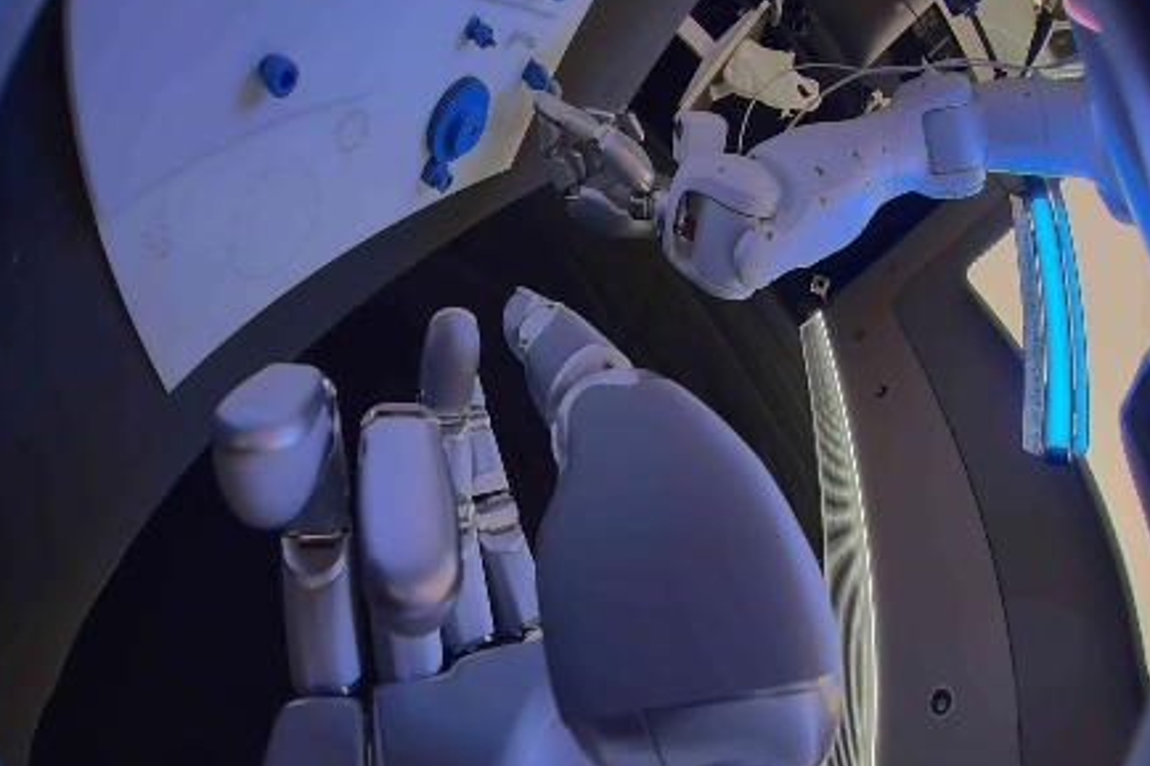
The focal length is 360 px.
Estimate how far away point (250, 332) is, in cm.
19.7
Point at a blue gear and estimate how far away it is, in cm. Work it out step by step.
Position in the image: (459, 115)
Edges: (428, 181), (479, 79)
Apparent span = √((479 - 428)² + (181 - 79)²) = 114 px
Real span ≈ 7.6 cm
Distance = focal length × real span / apparent span = 360 × 7.6 / 114 = 24.0 cm
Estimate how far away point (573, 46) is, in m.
0.296
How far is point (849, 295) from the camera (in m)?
2.091
